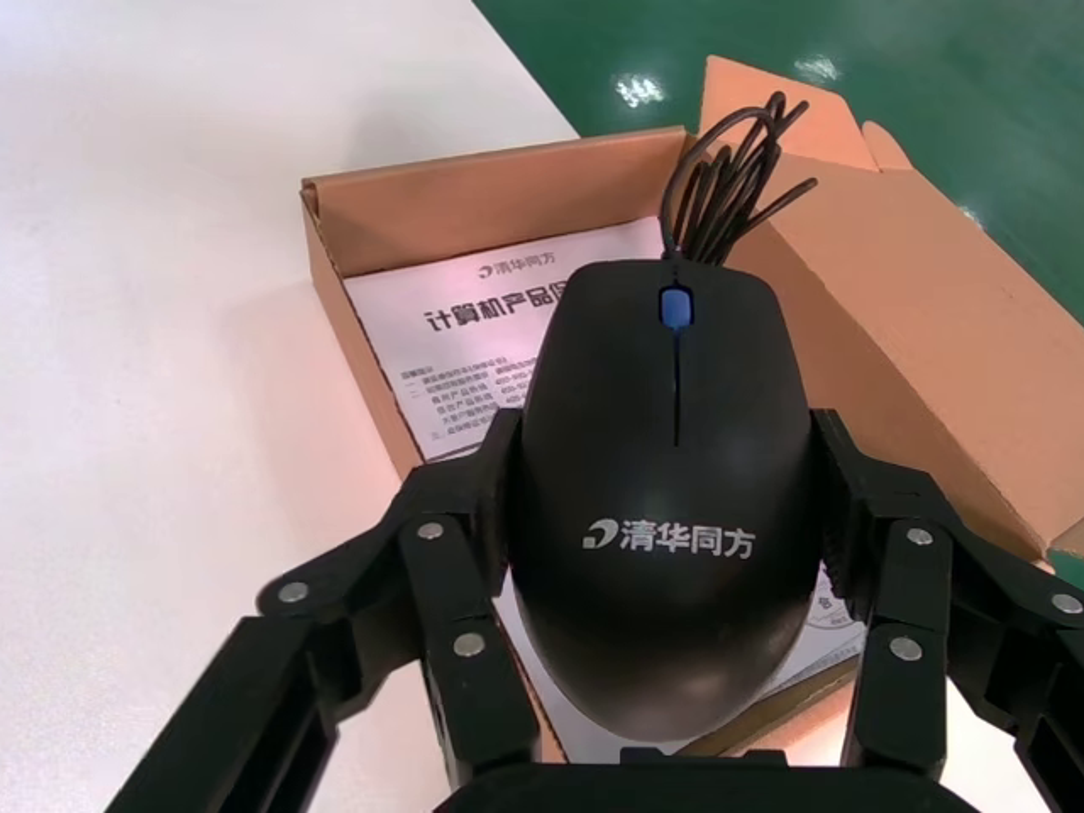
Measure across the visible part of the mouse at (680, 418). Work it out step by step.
Actual span ≈ 5.6 cm
Edge pixels: (524, 418), (812, 418)
Span in pixels = 812 - 524 = 288 px
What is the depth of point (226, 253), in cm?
30.0
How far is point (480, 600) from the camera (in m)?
0.098
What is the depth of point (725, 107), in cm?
35.1
